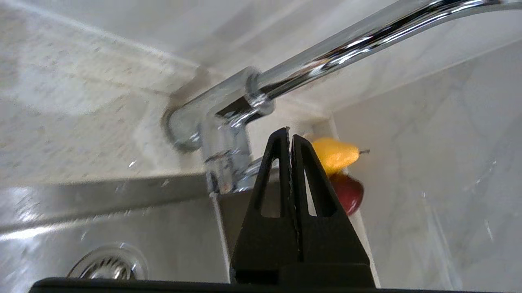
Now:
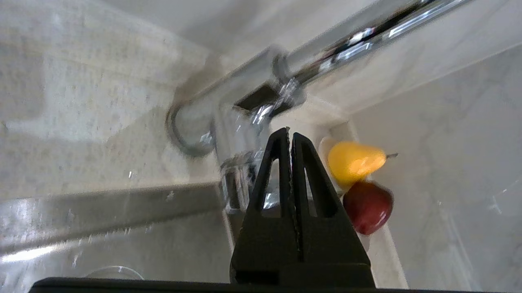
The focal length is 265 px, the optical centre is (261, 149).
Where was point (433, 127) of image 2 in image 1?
[403, 127]
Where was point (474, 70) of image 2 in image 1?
[439, 77]
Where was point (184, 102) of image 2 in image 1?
[177, 107]
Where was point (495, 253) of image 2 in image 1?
[447, 238]
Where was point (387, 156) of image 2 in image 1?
[360, 152]
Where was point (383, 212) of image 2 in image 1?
[354, 201]
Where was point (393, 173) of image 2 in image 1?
[365, 167]
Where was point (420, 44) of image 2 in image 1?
[384, 56]
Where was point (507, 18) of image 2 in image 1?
[458, 37]
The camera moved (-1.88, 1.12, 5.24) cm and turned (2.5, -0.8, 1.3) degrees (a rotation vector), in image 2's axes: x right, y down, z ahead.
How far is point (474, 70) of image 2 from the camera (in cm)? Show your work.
Match in image 1: (439, 77)
Lens distortion: small
Corrected for the turn = (439, 77) rotated by (-2.5, 0.8, -1.3) degrees = (441, 85)
Parallax in x = 441 − 474 = -33 px
Pixels from centre = 441 − 261 = 180 px
Depth = (focal length × move right − pixels from centre × move ahead) / parallax = (265 × (-1.88) − 180 × 5.24) / (-33) = (-498.2 − 943.2) / (-33) = -1441.4 / (-33) = 43.7 cm
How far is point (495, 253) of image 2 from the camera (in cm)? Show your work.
Match in image 1: (447, 238)
Lens distortion: small
Corrected for the turn = (447, 238) rotated by (-2.5, 0.8, -1.3) degrees = (458, 248)
Parallax in x = 458 − 495 = -37 px
Pixels from centre = 458 − 261 = 197 px
Depth = (focal length × move right − pixels from centre × move ahead) / parallax = (265 × (-1.88) − 197 × 5.24) / (-37) = (-498.2 − 1032.28) / (-37) = -1530.48 / (-37) = 41.4 cm
